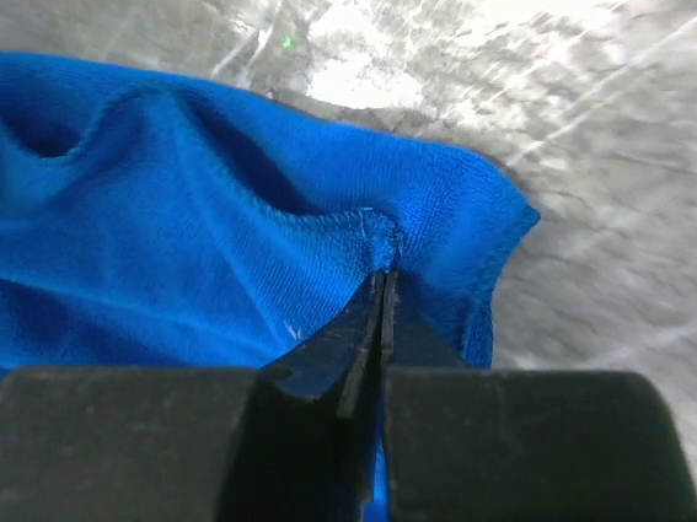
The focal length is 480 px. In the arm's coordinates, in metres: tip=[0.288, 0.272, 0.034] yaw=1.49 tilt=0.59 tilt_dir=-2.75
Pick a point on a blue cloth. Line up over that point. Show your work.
Blue cloth: pixel (189, 221)
Where the gripper would land: (396, 271)
Error right in the picture ≈ -0.084 m
Error up in the picture ≈ 0.007 m
Picture right, in the arm's axes = (cos(yaw), sin(yaw)) = (cos(1.49), sin(1.49)) = (0.081, 0.997)
Picture up, in the arm's axes = (-sin(yaw), cos(yaw)) = (-0.997, 0.081)
Move = error right · picture right + error up · picture up = -0.084 · (0.081, 0.997) + 0.007 · (-0.997, 0.081) = (-0.014, -0.083) m
Target = tip + move = (0.288, 0.272) + (-0.014, -0.083) = (0.274, 0.189) m
Distance to move = √((-0.014)² + (-0.083)²) = 0.084 m
Lined up before moving (within 0.02 m)? 0.084 ≥ 0.02, so no
